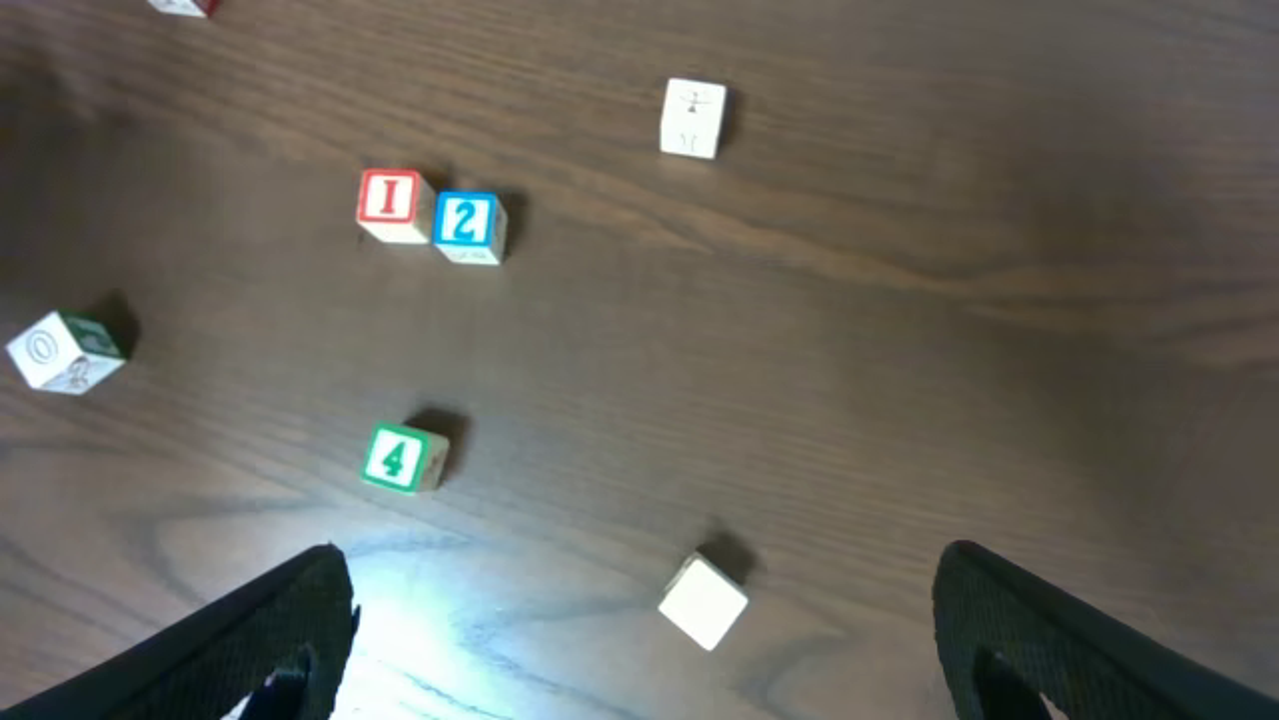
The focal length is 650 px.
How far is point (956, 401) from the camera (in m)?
0.34
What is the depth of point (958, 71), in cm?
37.1
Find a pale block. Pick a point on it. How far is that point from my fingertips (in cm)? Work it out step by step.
Where the fingertips would meet: pixel (632, 595), depth ≈ 9.5 cm
Pale block: pixel (694, 99), depth ≈ 34.0 cm
Ahead = object depth − fingertip depth = 34.0 − 9.5 = 24.5 cm
Right of the fingertips ≈ 3.2 cm
Down from the fingertips ≈ -17.0 cm
Total distance = √(ahead² + right² + down²) = √(24.5² + 3.2² + (-17.0)²) = 30.0 cm
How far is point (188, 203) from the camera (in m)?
0.37
